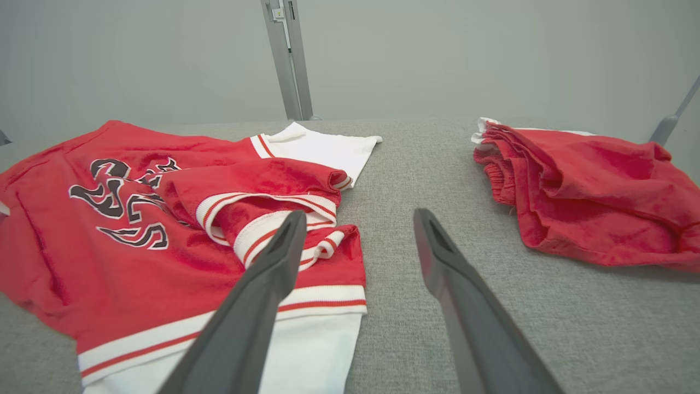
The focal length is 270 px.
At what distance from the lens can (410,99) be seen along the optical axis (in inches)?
27.58

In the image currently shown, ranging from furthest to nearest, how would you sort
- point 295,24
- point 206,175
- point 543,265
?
point 295,24 → point 206,175 → point 543,265

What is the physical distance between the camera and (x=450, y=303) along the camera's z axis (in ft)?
0.238

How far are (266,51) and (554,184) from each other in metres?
0.663

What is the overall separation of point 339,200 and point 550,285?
0.162m

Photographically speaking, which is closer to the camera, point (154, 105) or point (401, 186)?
point (401, 186)

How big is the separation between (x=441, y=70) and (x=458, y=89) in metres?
0.069

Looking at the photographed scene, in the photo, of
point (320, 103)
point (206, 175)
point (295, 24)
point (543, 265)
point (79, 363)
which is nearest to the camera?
point (79, 363)

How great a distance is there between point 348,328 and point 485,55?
699 millimetres

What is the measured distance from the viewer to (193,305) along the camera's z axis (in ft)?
0.546

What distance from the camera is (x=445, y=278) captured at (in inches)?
3.01

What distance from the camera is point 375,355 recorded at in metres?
0.148

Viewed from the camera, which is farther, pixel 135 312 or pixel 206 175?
pixel 206 175

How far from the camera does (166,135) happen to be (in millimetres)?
358

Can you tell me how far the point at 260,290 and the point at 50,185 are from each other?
343 mm

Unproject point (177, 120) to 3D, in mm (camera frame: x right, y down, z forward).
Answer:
(-486, -215, 752)

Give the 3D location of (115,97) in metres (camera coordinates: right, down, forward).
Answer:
(-0.646, -0.273, 0.718)

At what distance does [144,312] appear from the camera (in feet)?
0.536

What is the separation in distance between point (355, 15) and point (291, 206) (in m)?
0.563

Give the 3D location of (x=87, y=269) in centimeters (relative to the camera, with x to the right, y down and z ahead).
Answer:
(-19.1, 5.4, 18.9)

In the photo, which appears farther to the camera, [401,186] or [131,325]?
[401,186]

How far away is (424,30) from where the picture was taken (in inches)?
23.61

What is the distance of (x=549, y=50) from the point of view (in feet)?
1.982
